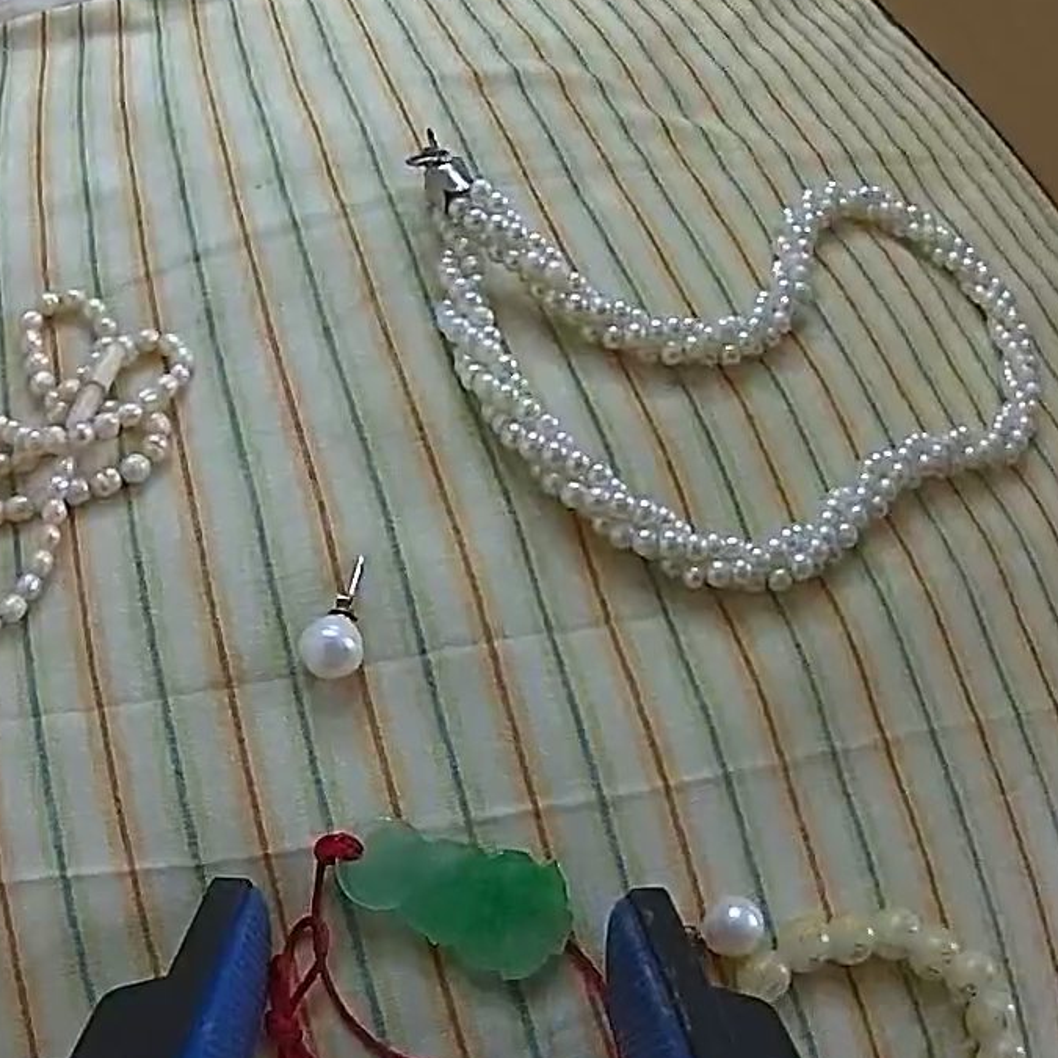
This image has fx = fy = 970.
Input: Need to know how long the green pendant near (492, 909) is before moving on. Roughly is fine. Write numbers in words.
Output: three centimetres
Input: What's the depth of the pearl near (328, 648) in this frame? Roughly is fine. Write numbers in words.
Output: thirteen centimetres
Input: What's the range from the camera to the green pendant near (492, 909)? Roughly is fine. Write numbers in words.
Output: twelve centimetres
